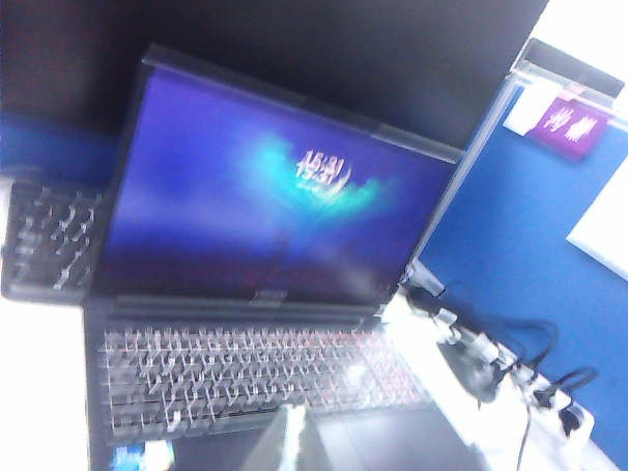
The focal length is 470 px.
Turn this photo 90° to the right: does the keyboard deck near [173, 383] end up above or below the laptop near [273, 216]?
Answer: above
Which way would a fan aimed from the laptop near [273, 216] at the keyboard deck near [173, 383] push the air, left or right as seen by the camera?
Answer: left
